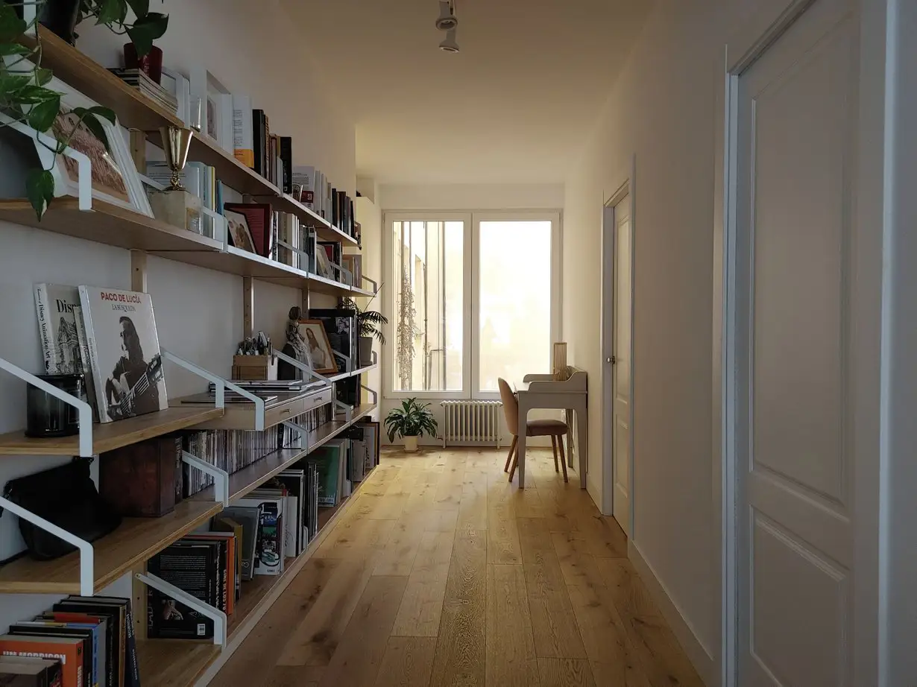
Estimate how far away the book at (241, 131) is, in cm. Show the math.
Endpoints: (242, 95), (244, 165)
Real size ≈ 26.3 cm
Size in pixels = √((244 − 242)² + (165 − 95)²) = 70 px
Focal length ≈ 660 px
Depth = focal length × real size / size in pixels = 660 × 26.3 / 70 = 248.0 cm
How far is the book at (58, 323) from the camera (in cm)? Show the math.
Endpoints: (55, 284), (60, 374)
Real size ≈ 22.1 cm
Size in pixels = √((60 − 55)² + (374 − 284)²) = 90 px
Depth = focal length × real size / size in pixels = 660 × 22.1 / 90 = 162.1 cm
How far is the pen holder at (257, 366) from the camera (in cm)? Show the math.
Endpoints: (231, 368), (277, 368)
Real size ≈ 19.1 cm
Size in pixels = 277 − 231 = 46 px
Depth = focal length × real size / size in pixels = 660 × 19.1 / 46 = 274.0 cm
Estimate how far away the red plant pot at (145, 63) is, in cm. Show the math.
Endpoints: (156, 46), (156, 82)
Real size ≈ 10.5 cm
Size in pixels = 82 − 46 = 36 px
Depth = focal length × real size / size in pixels = 660 × 10.5 / 36 = 192.5 cm
